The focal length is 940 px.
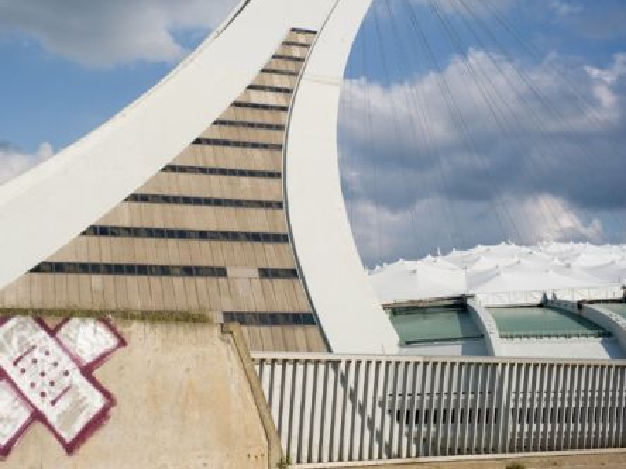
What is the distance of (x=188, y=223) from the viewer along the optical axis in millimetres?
40829

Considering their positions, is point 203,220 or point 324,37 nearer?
point 203,220

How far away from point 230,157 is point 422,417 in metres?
33.3

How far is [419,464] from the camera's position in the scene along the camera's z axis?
11.4m

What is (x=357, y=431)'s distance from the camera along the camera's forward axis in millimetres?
10939

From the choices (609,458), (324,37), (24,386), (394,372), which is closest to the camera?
(24,386)

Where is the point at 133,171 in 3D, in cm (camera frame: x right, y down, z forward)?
(-806, -285, 4151)

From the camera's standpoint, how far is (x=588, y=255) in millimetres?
74499

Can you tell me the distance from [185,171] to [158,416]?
34334mm

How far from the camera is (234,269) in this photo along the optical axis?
40.4m

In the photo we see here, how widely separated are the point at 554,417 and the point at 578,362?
0.87 m

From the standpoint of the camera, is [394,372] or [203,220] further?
[203,220]

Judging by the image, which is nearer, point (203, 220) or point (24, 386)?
point (24, 386)

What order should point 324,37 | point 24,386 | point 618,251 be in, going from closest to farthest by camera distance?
point 24,386 → point 324,37 → point 618,251

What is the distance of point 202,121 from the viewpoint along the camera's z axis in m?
44.2

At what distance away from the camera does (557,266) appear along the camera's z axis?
66.2 meters

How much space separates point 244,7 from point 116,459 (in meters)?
44.1

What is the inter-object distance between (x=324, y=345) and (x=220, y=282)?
5.19 meters

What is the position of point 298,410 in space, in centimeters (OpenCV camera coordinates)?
(-17, 196, 1044)

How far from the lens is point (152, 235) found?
3989 cm

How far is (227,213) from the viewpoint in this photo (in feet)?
138

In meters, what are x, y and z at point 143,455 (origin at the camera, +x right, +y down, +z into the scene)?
(-1.55, 2.03, 8.50)

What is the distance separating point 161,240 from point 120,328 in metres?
31.6
